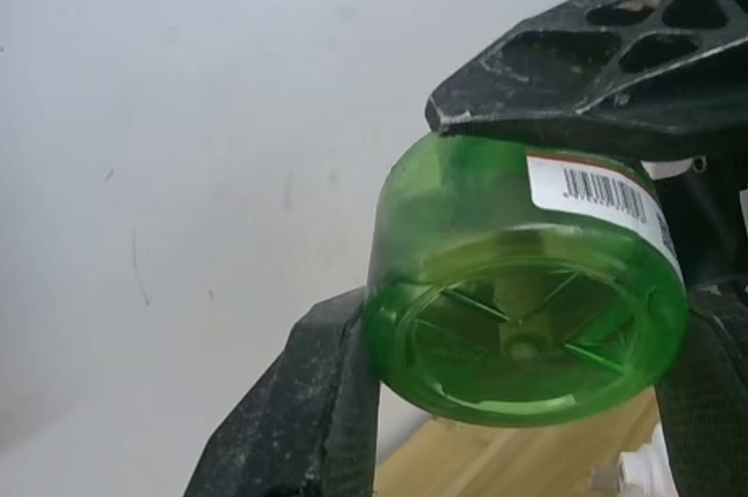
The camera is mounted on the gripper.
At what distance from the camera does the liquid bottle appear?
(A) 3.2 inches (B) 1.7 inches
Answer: A
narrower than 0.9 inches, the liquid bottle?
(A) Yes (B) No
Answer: B
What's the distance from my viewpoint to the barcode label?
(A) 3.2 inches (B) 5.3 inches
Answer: A
